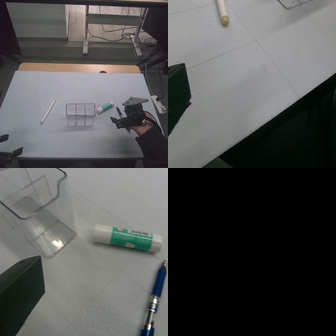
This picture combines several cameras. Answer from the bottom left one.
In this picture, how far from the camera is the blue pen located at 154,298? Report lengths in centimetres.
17.9cm
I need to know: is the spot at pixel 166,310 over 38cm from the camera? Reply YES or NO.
NO
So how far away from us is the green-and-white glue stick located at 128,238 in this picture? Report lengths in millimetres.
204mm
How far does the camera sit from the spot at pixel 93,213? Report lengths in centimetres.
25.8cm
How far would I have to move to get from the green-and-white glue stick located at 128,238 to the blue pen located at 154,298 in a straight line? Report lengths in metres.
0.085m
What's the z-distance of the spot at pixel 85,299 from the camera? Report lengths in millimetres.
194mm
